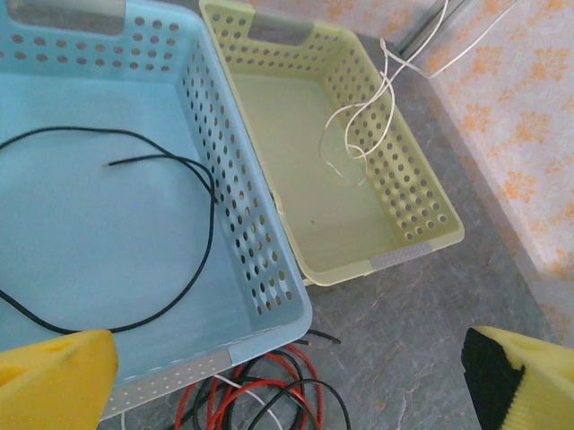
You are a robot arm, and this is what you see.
> In the frame, are the gripper jaws left or right of the yellow-green basket @ (x=350, y=232)?
left
> right or left: gripper position relative to the blue basket @ (x=102, y=245) in the photo?
right
> Tell me whether the yellow-green basket @ (x=350, y=232) has to head closer to the camera or farther from the camera to reach the blue basket @ (x=102, y=245).
closer
